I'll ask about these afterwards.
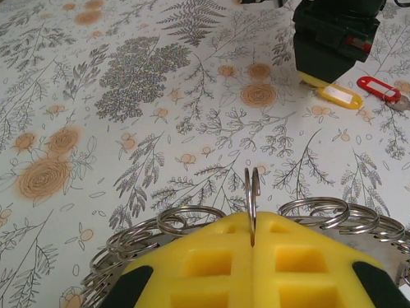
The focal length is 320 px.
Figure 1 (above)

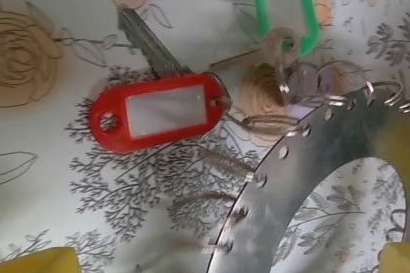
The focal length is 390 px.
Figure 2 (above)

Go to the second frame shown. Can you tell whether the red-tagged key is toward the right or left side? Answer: left
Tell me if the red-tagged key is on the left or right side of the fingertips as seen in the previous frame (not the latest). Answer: right
